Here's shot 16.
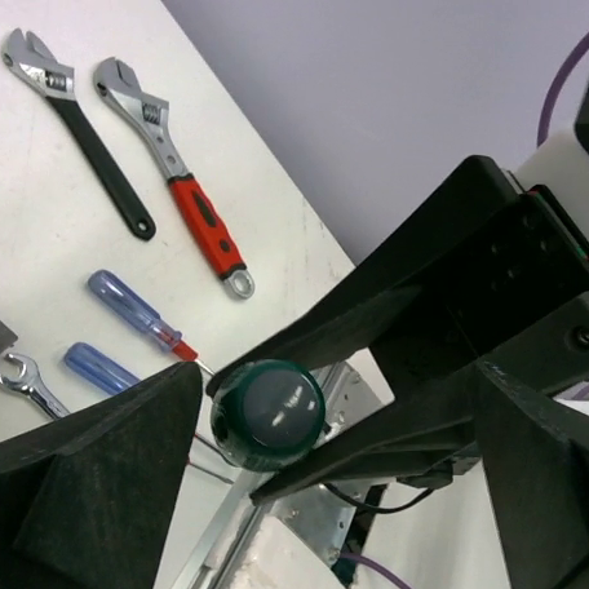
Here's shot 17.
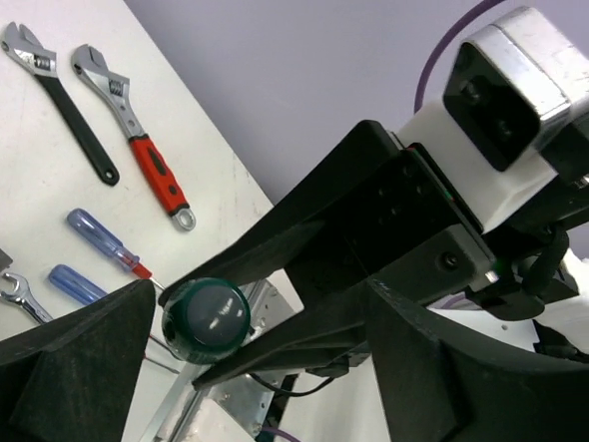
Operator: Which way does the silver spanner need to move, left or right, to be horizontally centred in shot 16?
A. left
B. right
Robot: B
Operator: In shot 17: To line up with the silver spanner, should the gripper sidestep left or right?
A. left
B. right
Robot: A
